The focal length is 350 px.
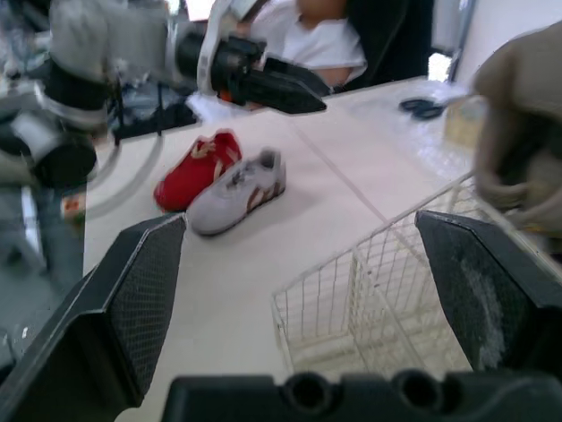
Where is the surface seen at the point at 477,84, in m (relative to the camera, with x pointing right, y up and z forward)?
(0.099, 0.064, 0.173)

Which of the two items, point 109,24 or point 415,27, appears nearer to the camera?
point 109,24

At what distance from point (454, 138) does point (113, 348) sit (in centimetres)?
65.0

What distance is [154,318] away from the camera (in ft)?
0.249

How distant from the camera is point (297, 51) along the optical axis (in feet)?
3.072

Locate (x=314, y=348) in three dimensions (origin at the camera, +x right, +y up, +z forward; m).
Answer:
(0.032, -0.133, 0.334)

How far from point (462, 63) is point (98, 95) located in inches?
39.70

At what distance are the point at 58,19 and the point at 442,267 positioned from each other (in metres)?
0.369

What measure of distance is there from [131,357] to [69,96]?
0.358 m

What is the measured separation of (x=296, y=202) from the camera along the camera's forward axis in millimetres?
501

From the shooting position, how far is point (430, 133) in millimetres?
615

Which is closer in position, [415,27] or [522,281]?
[522,281]

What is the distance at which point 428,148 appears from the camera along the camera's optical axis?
1.907 feet

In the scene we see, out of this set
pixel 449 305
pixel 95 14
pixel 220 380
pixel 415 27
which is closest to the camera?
pixel 220 380

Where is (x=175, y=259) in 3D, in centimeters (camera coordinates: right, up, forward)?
(-2.9, -1.3, 9.4)

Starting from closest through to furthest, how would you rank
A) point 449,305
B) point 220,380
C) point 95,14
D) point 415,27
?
point 220,380 < point 449,305 < point 95,14 < point 415,27

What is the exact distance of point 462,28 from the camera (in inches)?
36.93

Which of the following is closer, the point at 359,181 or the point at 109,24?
the point at 109,24

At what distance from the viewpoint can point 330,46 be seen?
932mm

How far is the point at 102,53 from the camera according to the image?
324 millimetres

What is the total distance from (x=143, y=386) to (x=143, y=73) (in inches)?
13.30

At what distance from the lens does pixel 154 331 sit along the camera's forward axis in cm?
7.6
